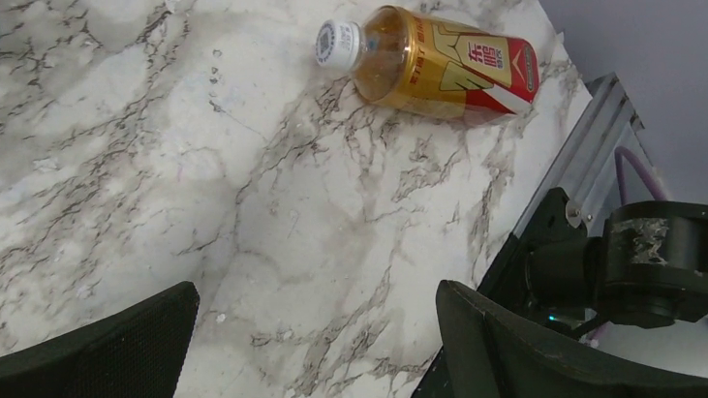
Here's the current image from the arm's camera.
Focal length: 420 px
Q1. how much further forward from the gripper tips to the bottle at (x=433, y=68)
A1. 7.4 in.

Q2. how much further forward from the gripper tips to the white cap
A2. 7.2 in.

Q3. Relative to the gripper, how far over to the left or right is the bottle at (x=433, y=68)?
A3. Right 3.0 in.

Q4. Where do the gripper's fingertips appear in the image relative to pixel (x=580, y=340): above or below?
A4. Above.

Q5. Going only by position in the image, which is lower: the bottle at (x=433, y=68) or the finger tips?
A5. The finger tips.

